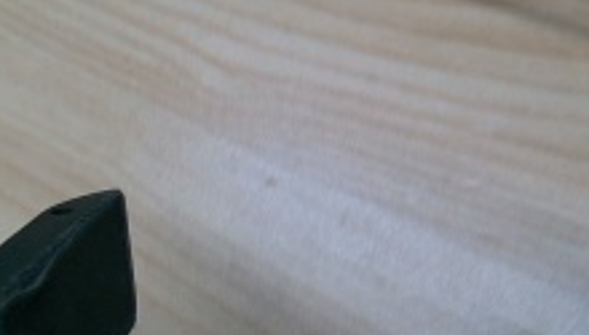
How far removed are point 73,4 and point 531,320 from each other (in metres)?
0.148

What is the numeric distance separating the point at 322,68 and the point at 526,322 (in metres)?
0.080

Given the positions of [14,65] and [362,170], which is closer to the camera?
[362,170]

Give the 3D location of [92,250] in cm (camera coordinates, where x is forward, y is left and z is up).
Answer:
(7.9, 2.7, -1.1)

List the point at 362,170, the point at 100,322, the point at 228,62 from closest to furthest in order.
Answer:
the point at 100,322
the point at 362,170
the point at 228,62

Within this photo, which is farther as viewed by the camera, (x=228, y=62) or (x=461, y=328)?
(x=228, y=62)

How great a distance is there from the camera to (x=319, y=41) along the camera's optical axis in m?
0.158

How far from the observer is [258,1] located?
0.551ft

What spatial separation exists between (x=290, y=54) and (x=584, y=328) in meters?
0.097

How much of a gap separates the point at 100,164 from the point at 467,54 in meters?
0.096

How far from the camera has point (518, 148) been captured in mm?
135

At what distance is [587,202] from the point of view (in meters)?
0.126

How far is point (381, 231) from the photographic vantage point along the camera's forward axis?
0.416 feet

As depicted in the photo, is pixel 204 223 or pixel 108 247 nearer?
pixel 108 247

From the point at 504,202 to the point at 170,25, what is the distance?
101 millimetres

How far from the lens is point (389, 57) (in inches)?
6.04

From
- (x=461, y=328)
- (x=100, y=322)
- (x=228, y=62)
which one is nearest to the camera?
(x=100, y=322)

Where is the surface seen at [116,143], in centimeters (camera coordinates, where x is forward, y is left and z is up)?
(14.5, 4.3, 0.6)

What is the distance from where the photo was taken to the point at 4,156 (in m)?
0.146

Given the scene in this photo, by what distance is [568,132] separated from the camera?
13.6cm

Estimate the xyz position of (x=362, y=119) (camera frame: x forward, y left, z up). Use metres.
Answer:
(0.143, -0.017, 0.012)

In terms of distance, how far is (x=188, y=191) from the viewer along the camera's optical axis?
136mm
